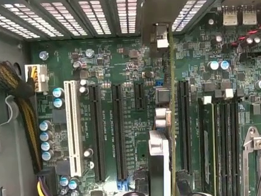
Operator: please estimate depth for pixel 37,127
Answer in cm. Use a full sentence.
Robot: The distance between the lens and pixel 37,127 is 22.4cm.
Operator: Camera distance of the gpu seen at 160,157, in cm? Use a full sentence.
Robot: In camera coordinates, the gpu seen at 160,157 has a depth of 13.5cm.
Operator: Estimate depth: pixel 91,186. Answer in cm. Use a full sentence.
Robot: Relative to the camera, pixel 91,186 sits at a depth of 23.2cm.
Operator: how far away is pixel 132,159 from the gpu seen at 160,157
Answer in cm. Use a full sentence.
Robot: From the gpu seen at 160,157 to pixel 132,159 it is 10.0cm.
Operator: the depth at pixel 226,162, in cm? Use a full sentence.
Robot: The camera is separated from pixel 226,162 by 22.7cm.
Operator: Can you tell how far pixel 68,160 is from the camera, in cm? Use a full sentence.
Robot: By my estimate, pixel 68,160 is 23.1cm from the camera.
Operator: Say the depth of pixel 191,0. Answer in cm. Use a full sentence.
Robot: Measured from the camera, pixel 191,0 is 13.8cm away.
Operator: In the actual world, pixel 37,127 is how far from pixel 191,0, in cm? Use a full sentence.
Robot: As the crow flies, pixel 37,127 to pixel 191,0 is 16.8cm.
